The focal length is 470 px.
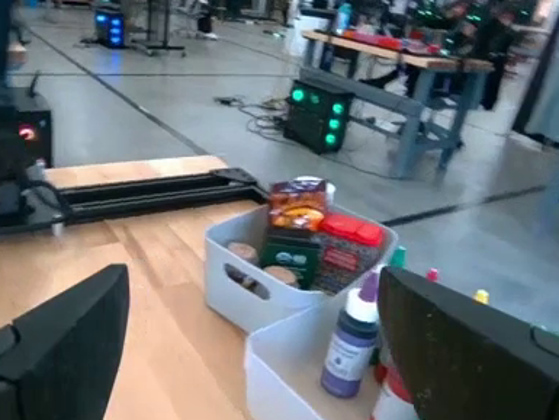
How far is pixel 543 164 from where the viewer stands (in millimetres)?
4388

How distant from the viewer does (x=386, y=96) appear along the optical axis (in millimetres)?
3521

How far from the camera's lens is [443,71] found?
334.4 centimetres

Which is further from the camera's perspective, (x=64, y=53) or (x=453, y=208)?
(x=64, y=53)

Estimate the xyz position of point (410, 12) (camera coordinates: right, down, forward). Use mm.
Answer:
(962, -1482, 3674)

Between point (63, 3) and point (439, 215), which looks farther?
point (63, 3)

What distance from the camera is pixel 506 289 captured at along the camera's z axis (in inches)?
92.80

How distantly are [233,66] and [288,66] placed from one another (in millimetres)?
661

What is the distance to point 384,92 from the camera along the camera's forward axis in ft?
11.579

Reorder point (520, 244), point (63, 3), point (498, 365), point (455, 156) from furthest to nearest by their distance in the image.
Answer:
point (63, 3), point (455, 156), point (520, 244), point (498, 365)

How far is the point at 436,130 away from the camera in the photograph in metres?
3.820

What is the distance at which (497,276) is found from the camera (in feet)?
8.072

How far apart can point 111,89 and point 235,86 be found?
4.405 feet

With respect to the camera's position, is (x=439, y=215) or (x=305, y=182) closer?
(x=305, y=182)

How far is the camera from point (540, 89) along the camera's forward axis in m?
4.762

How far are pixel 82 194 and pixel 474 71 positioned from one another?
346.0 centimetres

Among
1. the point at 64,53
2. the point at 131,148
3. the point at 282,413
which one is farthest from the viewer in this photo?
the point at 64,53

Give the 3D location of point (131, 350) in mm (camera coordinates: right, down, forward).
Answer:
(-136, 129, 419)

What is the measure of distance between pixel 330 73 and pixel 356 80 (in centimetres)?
26.5

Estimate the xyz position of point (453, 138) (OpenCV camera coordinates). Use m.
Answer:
(1.291, -0.538, 3.752)

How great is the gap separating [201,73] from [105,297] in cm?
549.8

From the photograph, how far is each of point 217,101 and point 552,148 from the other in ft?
10.661

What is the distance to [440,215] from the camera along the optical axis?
3.043 m
